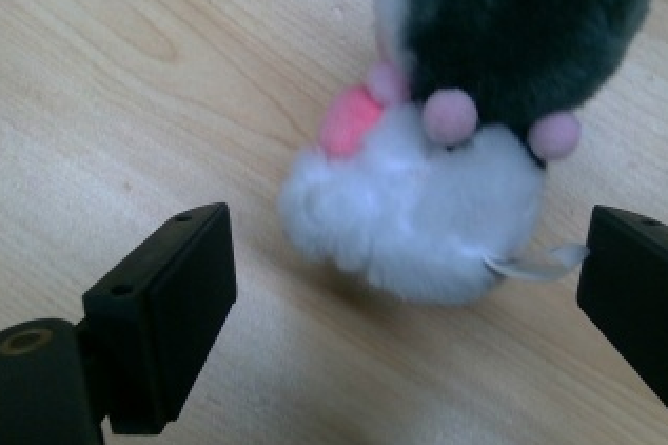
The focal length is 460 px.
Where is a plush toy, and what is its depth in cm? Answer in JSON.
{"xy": [409, 199], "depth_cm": 9.0}
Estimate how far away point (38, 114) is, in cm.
13.4
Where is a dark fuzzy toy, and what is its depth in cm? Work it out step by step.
Position in the image: (521, 26)
Edge pixels: (409, 50), (624, 50)
Span in pixels = 624 - 409 = 215 px
Real span ≈ 3.7 cm
Distance = focal length · real span / span in pixels = 460 · 3.7 / 215 = 7.9 cm
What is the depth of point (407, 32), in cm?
8.3
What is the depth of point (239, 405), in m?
0.138
